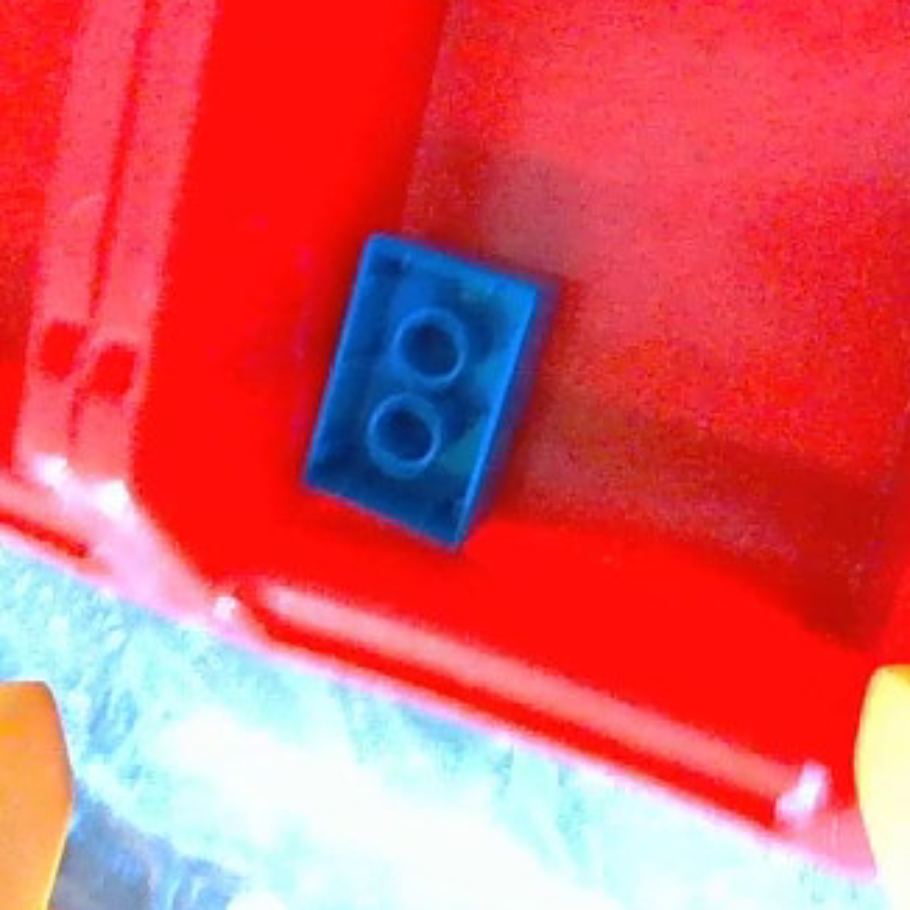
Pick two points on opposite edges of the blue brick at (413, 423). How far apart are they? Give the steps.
Real size ≈ 4.7 cm
Endpoints: (385, 515), (464, 259)
Apparent size = sqrt((464 - 385)^2 + (515 - 259)^2) = 268 px
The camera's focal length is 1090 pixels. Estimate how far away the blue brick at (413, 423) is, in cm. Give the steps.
Distance = focal length * real size / apparent size = 1090 * 4.7 / 268 = 19.1 cm
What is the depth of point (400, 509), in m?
0.190
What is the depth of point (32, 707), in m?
0.087
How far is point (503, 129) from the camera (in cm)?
20.3
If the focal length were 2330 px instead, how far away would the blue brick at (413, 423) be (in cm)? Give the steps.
Distance = focal length * real size / apparent size = 2330 * 4.7 / 268 = 40.9 cm
